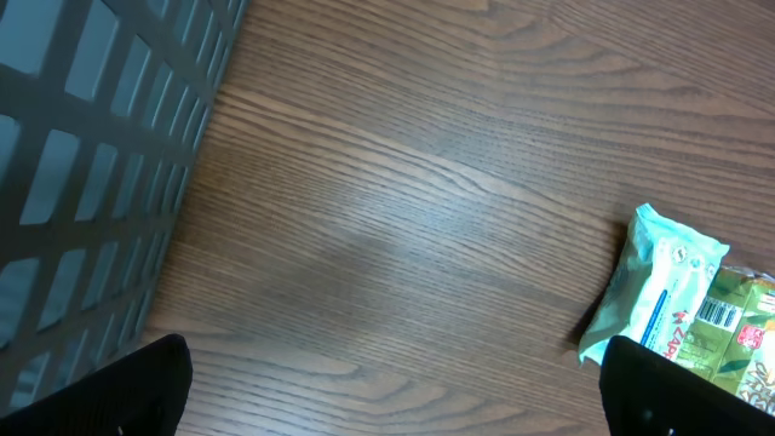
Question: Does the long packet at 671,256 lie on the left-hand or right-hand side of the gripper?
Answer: right

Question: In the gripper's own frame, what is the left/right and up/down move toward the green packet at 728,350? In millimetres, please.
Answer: right: 252 millimetres; down: 143 millimetres

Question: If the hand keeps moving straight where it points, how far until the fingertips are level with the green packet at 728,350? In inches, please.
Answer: 5.8 inches

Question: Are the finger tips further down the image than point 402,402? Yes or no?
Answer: no

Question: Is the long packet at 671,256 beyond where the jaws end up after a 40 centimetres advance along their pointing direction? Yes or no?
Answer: no

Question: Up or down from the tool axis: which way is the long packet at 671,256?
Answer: down

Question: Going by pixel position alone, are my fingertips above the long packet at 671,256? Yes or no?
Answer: no

